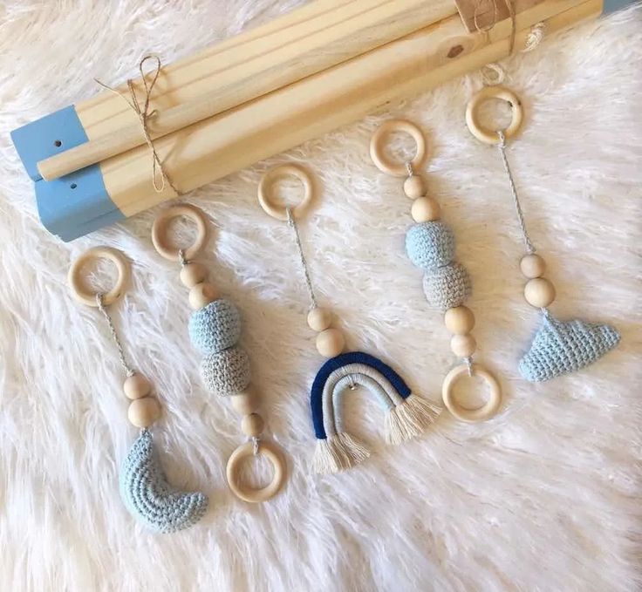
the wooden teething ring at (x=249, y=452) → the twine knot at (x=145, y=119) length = 319 mm
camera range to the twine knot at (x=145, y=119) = 875 mm
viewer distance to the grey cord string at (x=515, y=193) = 913 mm
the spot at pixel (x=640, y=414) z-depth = 913 mm
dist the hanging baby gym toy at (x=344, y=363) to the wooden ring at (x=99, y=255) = 250 mm
